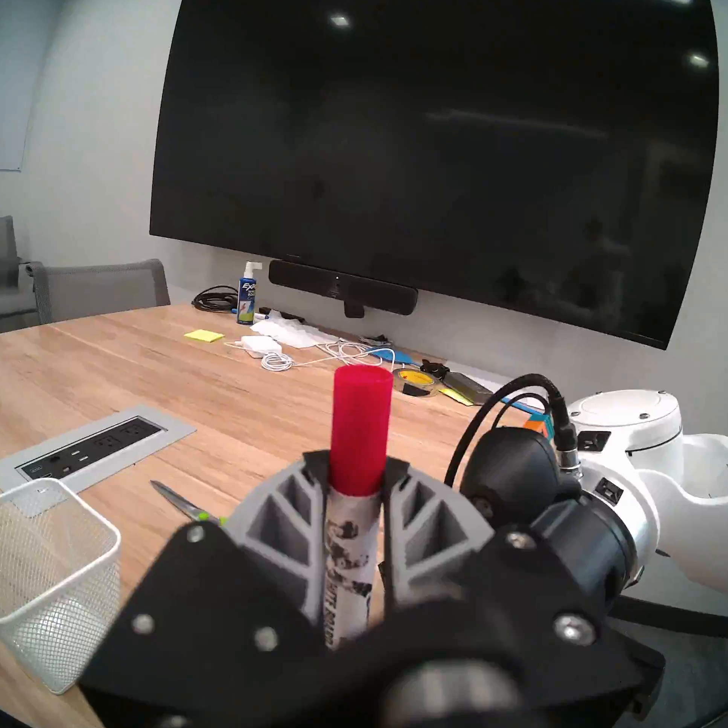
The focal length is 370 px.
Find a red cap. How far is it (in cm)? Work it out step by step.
Pixel: (363, 386)
Edges: (356, 496), (364, 365)
Size in pixels = sqrt((364 - 356)^2 + (496 - 365)^2) = 131 px
True size ≈ 3.8 cm
Depth = focal length * true size / size in pixels = 370 * 3.8 / 131 = 10.7 cm
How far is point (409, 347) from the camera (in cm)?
115.9
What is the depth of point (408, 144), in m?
0.903
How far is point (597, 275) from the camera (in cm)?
80.6
